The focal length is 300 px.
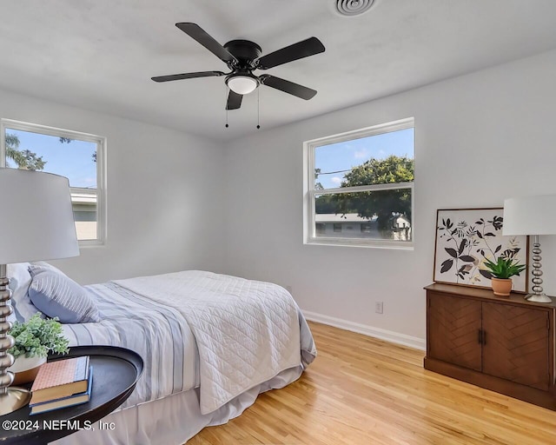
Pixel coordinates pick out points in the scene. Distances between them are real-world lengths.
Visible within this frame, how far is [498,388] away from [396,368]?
70 cm

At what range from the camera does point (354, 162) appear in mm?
3621

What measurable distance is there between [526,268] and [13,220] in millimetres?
3098

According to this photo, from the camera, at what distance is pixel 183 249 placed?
14.5 feet

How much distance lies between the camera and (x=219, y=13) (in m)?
1.90

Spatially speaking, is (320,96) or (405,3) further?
(320,96)

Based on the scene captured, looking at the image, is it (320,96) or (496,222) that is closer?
(496,222)

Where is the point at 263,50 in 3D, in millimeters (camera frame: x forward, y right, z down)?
(2314, -109, -1306)

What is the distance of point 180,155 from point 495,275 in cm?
395

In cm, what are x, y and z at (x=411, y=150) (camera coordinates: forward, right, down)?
(316, 139, -75)

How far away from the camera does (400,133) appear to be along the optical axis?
3248 millimetres

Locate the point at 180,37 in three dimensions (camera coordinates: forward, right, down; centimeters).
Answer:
(213, -69, -129)

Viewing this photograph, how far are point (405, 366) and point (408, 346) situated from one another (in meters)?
0.45

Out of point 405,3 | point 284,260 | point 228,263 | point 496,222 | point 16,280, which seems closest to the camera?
point 16,280

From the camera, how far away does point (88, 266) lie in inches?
136

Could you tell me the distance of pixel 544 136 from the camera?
235 cm

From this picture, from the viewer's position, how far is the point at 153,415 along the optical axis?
167 centimetres

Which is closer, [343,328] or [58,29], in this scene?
[58,29]

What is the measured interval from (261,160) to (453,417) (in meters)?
3.54

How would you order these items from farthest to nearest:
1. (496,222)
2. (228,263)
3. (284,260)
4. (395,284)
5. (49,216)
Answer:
(228,263), (284,260), (395,284), (496,222), (49,216)

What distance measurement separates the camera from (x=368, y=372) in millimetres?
2494

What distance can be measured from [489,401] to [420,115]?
2.45 meters

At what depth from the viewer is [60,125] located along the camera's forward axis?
3.32 m
